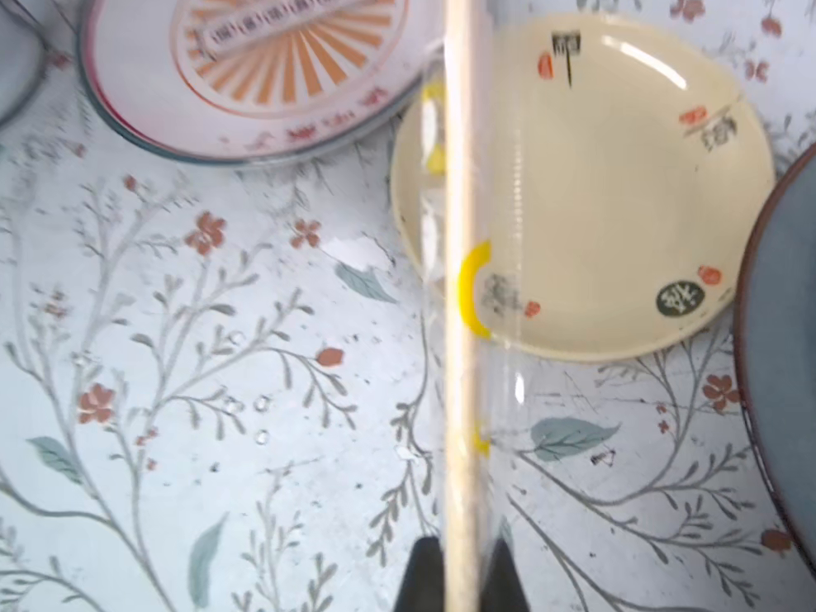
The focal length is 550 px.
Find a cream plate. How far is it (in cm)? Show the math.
Location: (629, 163)
Edge pixels: (614, 359), (639, 23)
Size in the image = sqrt((639 - 614)^2 + (359 - 23)^2) = 337 px
Actual size: about 14.5 cm
Depth = focal length * actual size / size in the image = 550 * 14.5 / 337 = 23.7 cm
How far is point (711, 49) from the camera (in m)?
0.264
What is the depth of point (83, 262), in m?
0.251
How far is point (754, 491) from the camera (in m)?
0.191
